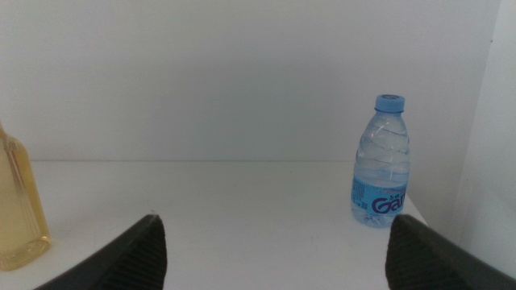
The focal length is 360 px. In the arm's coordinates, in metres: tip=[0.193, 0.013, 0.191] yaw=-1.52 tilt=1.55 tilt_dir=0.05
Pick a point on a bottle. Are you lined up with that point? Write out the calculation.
Bottle: at (382, 163)
Where the gripper would land if lowered vertically: below the image
Gap right in the image ≈ 0.145 m
Gap up in the image ≈ 0.299 m
Image right, in the arm's axes = (cos(yaw), sin(yaw)) = (cos(-1.52), sin(-1.52)) = (0.051, -0.999)
Image up, in the arm's axes = (-sin(yaw), cos(yaw)) = (0.999, 0.051)
Move = gap right * image right + gap up * image up = 0.145 * (0.051, -0.999) + 0.299 * (0.999, 0.051) = (0.306, -0.130) m
New position = tip + move = (0.193, 0.013) + (0.306, -0.130) = (0.499, -0.117) m
Distance to move = sqrt(0.306^2 + (-0.130)^2) = 0.332 m
Lined up (within 0.02 m)? 0.332 >= 0.02, so no
